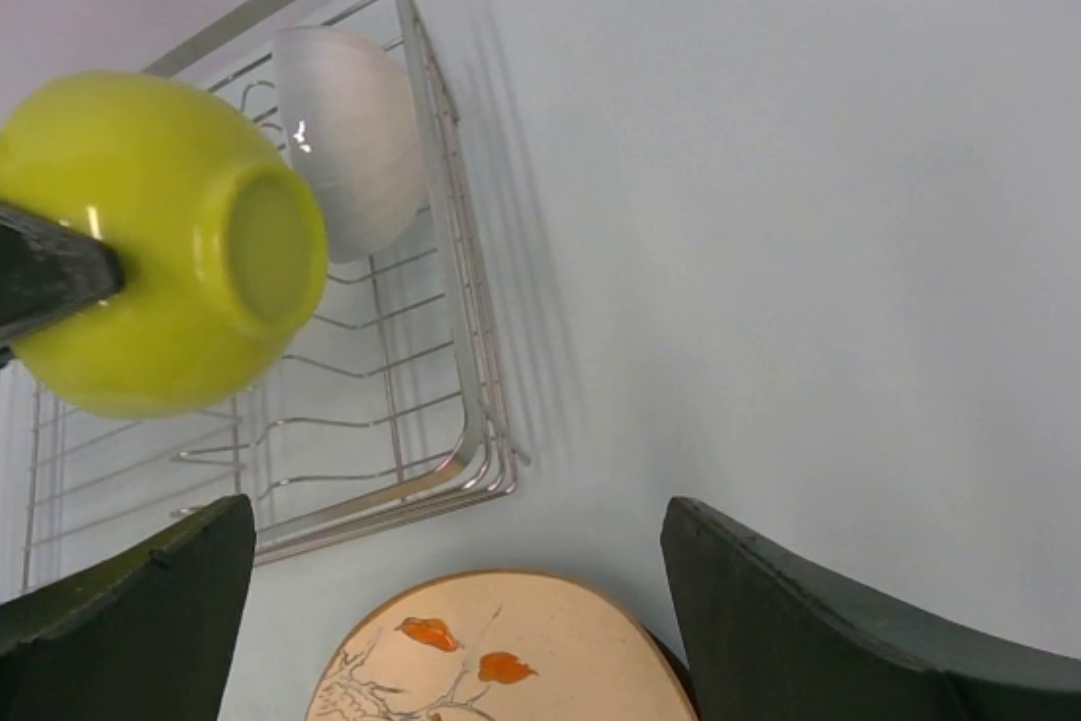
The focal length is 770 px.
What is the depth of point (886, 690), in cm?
7.1
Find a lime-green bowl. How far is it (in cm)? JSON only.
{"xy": [138, 161], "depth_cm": 20.5}
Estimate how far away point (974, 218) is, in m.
0.327
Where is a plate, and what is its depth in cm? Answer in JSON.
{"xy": [500, 714], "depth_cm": 34.5}
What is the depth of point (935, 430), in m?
0.313
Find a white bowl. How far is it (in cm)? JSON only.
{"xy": [347, 106], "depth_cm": 35.1}
